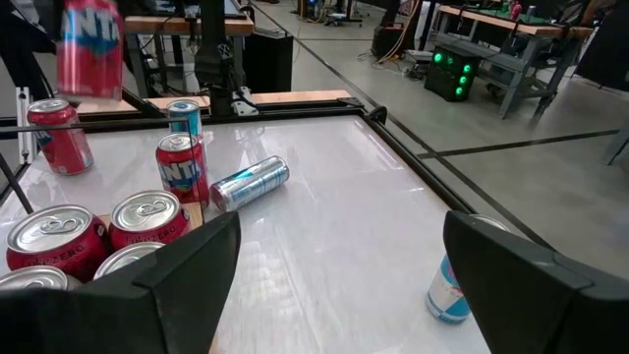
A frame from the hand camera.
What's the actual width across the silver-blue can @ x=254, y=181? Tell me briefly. About 4.8 centimetres, judging by the image.
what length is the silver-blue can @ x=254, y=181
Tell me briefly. About 14.1 centimetres.
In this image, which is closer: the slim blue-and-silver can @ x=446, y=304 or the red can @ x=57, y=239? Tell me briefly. The red can is nearer.
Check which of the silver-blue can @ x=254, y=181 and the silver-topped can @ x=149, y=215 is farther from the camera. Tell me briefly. That's the silver-blue can.
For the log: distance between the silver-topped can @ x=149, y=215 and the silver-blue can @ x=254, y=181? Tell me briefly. Roughly 25.4 centimetres in a straight line.
